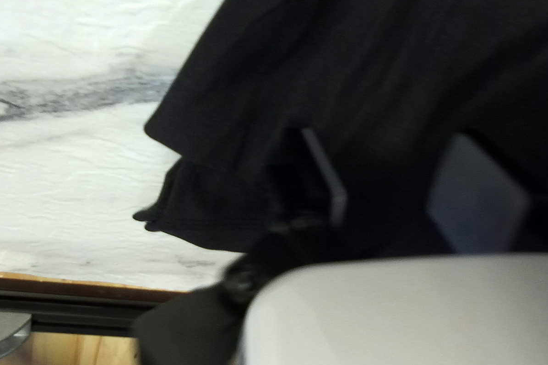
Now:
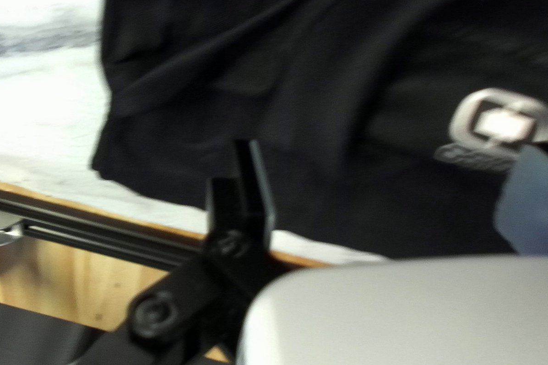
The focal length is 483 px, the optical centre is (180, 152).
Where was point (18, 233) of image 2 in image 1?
[24, 332]
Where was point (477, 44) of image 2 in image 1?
out of view
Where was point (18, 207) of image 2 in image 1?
[18, 299]
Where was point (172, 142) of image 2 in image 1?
[256, 208]
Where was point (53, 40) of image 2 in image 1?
[106, 96]
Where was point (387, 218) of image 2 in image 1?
hidden
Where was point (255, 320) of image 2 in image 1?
on the gripper
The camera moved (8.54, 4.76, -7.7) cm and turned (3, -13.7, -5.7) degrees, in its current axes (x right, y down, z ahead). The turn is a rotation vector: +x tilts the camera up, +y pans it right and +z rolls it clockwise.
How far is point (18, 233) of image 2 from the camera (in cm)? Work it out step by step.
In image 1: (24, 332)
Lens distortion: small
Without the rotation = (24, 332) rotated by (-3, 13.7, 5.7) degrees = (125, 341)
Shift in y = 341 - 233 = 108 px
Pixels from centre = 341 - 152 = 189 px
Depth = (focal length * move down - pixels from centre * move ahead) / shift = (483 * 4.76 - 189 * (-7.7)) / 108 = (2299.08 - (-1455.3)) / 108 = 3754.38 / 108 = 34.8 cm
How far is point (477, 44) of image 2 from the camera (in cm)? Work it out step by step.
In image 1: out of view, so can't triangulate
Depth by eye ≈ 17.9 cm
